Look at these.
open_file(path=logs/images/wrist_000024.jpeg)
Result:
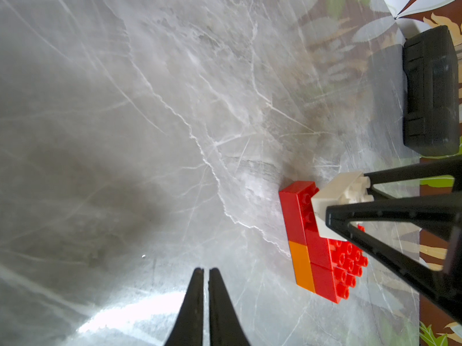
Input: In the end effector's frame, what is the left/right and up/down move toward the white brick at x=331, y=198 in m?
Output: 0.096 meters right, 0.004 meters up.
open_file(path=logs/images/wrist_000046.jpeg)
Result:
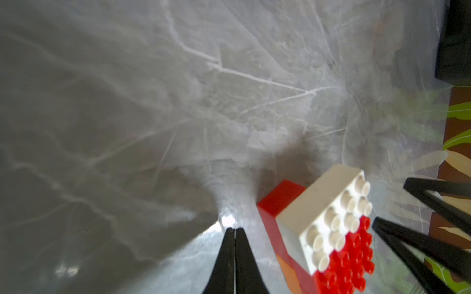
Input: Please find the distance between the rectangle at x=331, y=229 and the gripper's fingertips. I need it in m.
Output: 0.058 meters.
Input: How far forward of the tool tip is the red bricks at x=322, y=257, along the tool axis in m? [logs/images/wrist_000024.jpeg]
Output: 0.059 meters.
